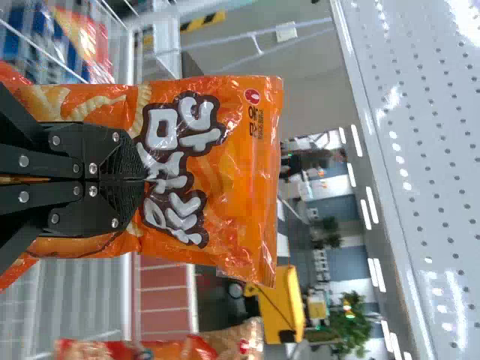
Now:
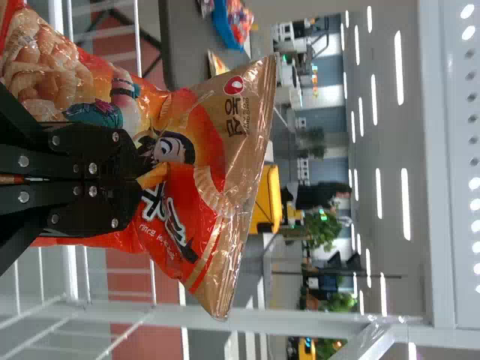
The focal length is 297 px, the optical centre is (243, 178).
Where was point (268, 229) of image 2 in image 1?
[290, 339]
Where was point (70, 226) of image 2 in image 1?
on the gripper
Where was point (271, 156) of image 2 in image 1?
[287, 251]
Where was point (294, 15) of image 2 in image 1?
[296, 132]
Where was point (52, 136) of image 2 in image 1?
on the gripper
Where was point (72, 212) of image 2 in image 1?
on the gripper
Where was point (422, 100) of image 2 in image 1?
[406, 310]
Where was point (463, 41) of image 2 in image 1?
[426, 265]
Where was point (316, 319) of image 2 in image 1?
out of view
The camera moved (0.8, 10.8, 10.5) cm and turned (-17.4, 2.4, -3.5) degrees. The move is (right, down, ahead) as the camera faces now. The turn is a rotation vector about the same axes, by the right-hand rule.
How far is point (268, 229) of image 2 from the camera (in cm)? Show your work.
Same point in image 1: (290, 339)
Lens distortion: small
With the camera's turn undone = (290, 339) rotated by (17.4, -2.4, 3.5) degrees = (267, 237)
Parallax in y = 237 − 229 = 8 px, too small to triangulate
Depth ≈ 313.4 cm
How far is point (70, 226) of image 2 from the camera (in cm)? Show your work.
Same point in image 1: it moves with the camera, so can't triangulate
Depth ≈ 12.7 cm
